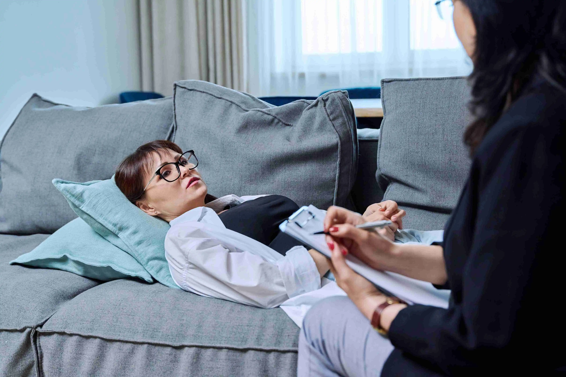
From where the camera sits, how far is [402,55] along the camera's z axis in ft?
10.4

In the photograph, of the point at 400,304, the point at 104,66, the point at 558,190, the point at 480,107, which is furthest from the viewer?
the point at 104,66

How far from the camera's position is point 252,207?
1311 mm

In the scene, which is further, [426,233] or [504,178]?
[426,233]

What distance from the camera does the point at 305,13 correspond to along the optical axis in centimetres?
328

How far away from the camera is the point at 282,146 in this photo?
57.3 inches

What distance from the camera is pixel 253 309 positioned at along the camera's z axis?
1025mm

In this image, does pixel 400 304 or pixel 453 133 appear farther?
pixel 453 133

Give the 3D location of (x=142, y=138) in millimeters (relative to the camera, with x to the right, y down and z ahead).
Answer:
(-517, -185, 1662)

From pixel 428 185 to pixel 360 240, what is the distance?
0.72 m

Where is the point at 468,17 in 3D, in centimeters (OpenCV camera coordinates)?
(24, -22, 59)

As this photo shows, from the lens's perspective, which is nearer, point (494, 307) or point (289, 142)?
point (494, 307)

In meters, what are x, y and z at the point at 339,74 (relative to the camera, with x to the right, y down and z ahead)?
(0.41, -0.83, 3.29)

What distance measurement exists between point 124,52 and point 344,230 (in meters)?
3.04

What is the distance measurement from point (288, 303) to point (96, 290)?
20.2 inches

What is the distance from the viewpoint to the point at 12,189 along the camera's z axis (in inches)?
67.2

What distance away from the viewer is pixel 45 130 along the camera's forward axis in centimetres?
175

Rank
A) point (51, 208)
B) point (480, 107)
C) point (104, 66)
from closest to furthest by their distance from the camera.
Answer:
point (480, 107) → point (51, 208) → point (104, 66)

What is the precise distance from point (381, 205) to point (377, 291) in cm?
60

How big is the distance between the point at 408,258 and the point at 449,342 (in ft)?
0.80

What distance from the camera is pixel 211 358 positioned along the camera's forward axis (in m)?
0.95

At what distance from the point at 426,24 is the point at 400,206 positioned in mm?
2088

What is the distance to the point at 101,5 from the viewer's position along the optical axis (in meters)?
2.98
